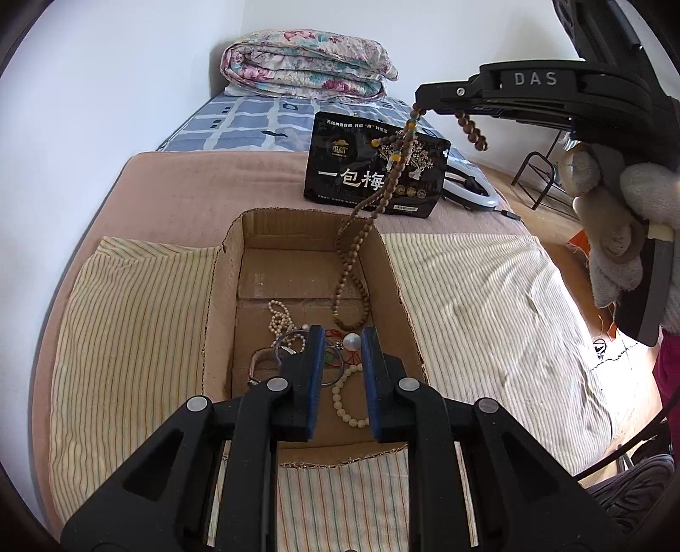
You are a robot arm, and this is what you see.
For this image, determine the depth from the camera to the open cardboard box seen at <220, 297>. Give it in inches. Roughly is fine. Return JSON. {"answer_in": 9}
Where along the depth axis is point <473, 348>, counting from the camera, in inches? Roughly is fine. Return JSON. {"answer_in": 12}
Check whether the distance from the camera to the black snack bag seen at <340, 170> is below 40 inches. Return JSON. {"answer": true}
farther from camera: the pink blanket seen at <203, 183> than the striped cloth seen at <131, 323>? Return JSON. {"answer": true}
